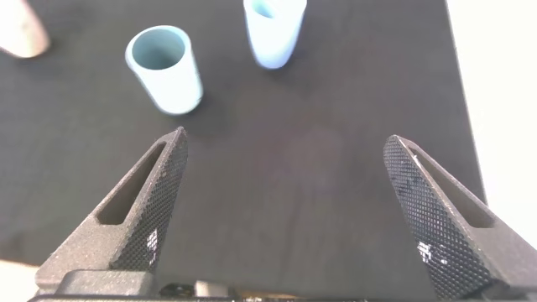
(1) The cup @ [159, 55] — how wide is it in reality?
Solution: about 2.7 inches
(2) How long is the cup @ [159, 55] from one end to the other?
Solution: about 4.4 inches
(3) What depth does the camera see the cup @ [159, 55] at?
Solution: about 14.1 inches
